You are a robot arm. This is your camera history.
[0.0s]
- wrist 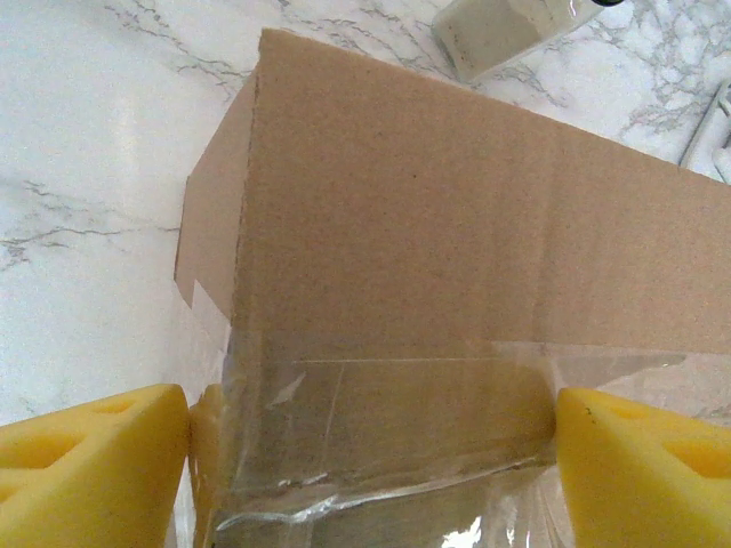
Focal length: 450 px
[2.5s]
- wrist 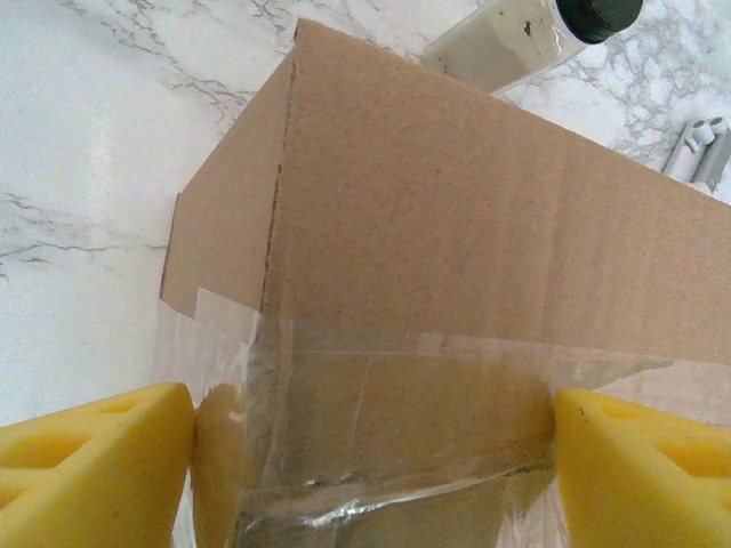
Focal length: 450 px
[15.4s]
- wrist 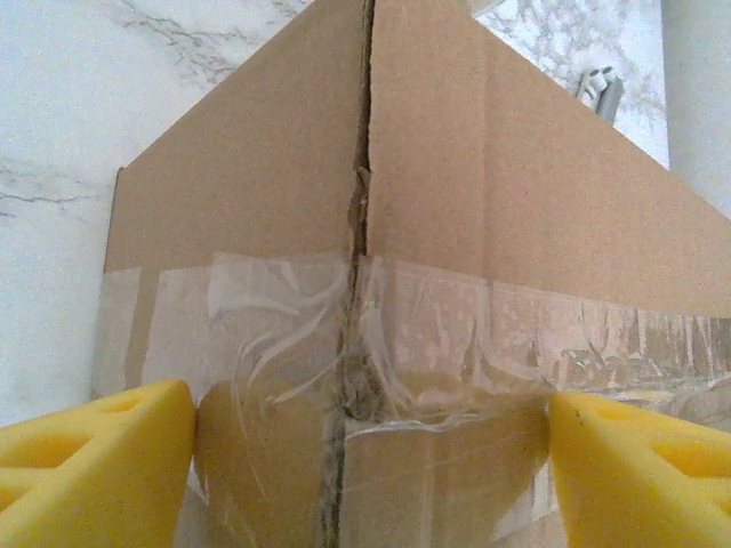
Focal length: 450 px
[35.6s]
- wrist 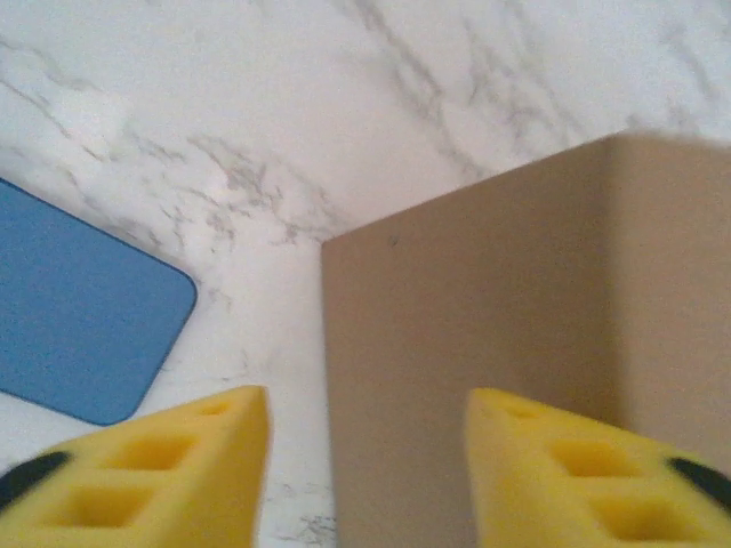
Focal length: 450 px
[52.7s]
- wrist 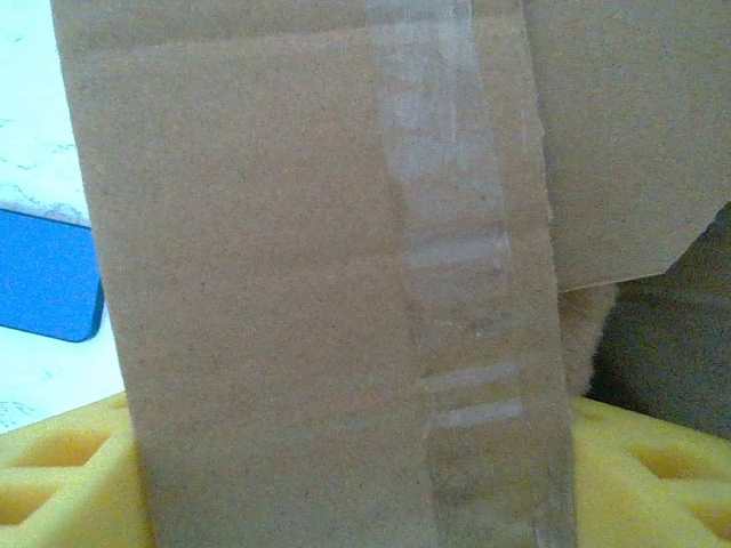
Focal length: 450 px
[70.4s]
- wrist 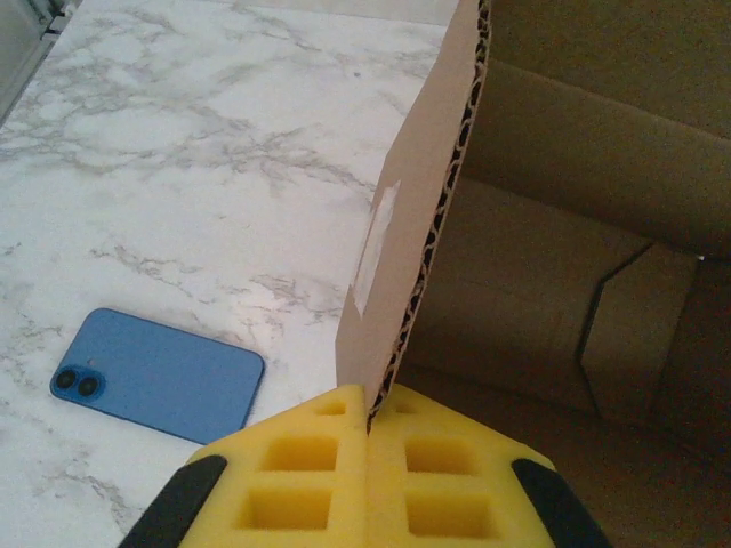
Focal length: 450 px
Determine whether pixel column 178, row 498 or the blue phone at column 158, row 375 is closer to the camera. Pixel column 178, row 498
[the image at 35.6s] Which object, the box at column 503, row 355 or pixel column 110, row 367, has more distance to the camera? Pixel column 110, row 367
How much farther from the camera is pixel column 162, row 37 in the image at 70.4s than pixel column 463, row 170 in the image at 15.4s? 40.3 centimetres
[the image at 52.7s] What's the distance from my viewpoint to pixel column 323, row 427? Around 6.4 centimetres
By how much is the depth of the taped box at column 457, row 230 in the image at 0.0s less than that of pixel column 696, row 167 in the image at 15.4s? 58.0 centimetres
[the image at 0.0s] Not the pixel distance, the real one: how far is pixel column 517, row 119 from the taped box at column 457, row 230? Around 2.4 centimetres
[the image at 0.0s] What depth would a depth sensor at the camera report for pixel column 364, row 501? Around 7.4 centimetres
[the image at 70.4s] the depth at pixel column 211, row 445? Around 6.8 centimetres
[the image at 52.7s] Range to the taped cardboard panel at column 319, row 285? Around 6.2 centimetres
